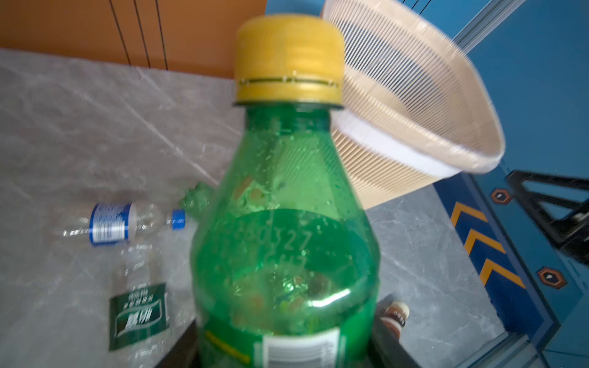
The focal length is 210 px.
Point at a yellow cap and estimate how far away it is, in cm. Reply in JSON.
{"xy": [288, 60], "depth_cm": 5.8}
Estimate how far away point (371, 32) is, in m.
0.34
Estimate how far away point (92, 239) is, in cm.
27.3
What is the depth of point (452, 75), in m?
0.33
